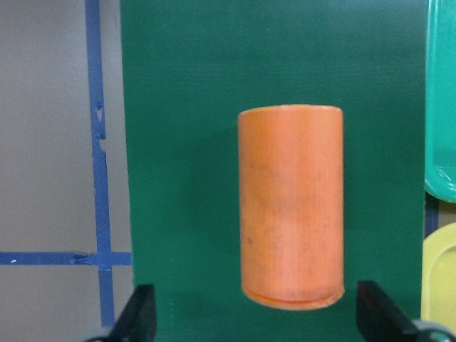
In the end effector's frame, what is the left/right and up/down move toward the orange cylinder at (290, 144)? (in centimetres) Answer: 1cm to the right, then 7cm up
